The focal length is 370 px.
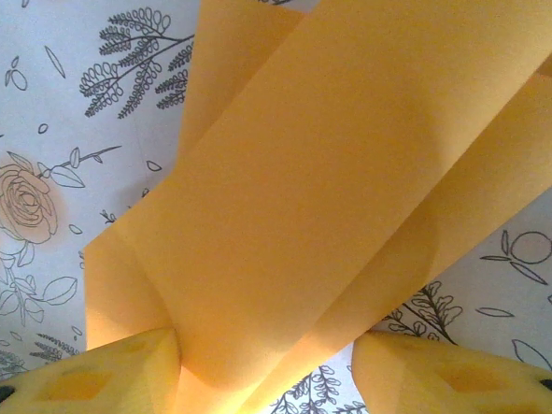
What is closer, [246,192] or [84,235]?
[246,192]

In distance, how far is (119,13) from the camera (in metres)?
0.080

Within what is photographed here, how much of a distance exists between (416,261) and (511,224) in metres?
0.019

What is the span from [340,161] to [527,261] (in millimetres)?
42

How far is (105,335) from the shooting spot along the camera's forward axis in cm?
10.2

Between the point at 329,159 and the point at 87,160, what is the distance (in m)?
0.067

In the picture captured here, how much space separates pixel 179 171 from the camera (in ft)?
0.261

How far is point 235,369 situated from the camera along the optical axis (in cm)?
8.7

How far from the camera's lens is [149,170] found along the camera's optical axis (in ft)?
0.301

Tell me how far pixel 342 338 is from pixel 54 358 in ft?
0.370

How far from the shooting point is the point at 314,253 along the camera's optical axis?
0.074m

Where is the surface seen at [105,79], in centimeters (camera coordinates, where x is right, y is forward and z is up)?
(-4.1, 8.7, 3.1)

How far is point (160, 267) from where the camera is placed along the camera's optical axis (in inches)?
3.45

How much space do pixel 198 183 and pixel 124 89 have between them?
0.031 metres

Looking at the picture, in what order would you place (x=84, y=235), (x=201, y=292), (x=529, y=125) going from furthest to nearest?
(x=84, y=235) > (x=201, y=292) > (x=529, y=125)

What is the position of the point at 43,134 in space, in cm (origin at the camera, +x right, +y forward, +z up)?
(-6.4, 9.9, 2.0)

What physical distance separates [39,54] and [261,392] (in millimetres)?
102

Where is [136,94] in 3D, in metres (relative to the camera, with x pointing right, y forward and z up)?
(-0.033, 0.085, 0.027)

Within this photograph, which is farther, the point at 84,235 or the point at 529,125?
the point at 84,235

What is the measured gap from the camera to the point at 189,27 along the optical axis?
7.6cm

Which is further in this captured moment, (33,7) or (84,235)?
(84,235)

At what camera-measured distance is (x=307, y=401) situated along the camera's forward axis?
10.1 centimetres

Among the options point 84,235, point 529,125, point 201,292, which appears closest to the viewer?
point 529,125
